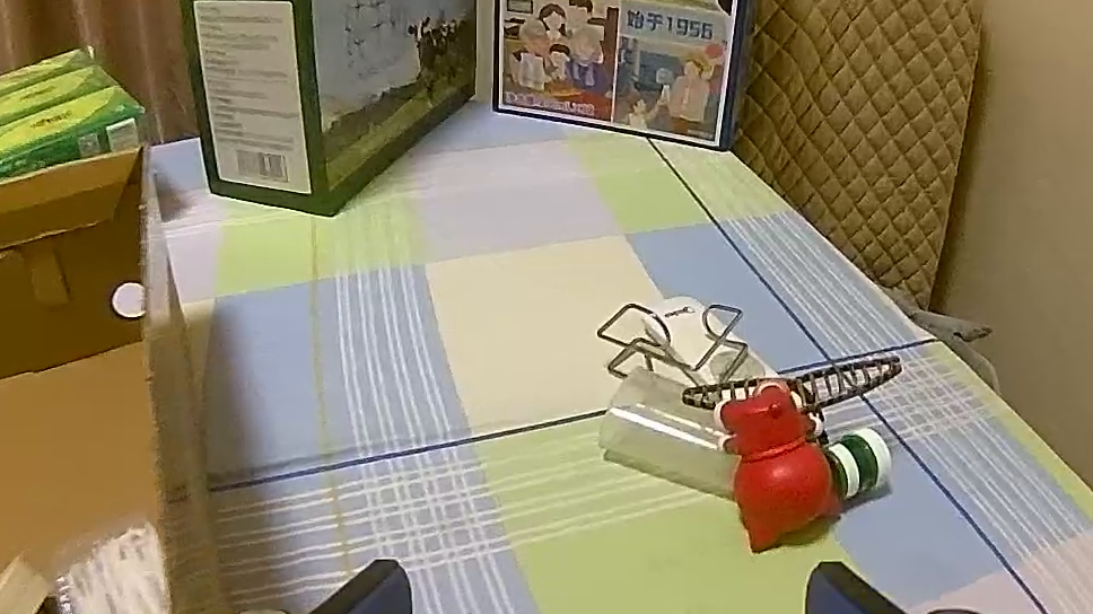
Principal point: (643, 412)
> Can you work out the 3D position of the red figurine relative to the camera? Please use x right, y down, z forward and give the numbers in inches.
(3.1, 2.1, 14.7)
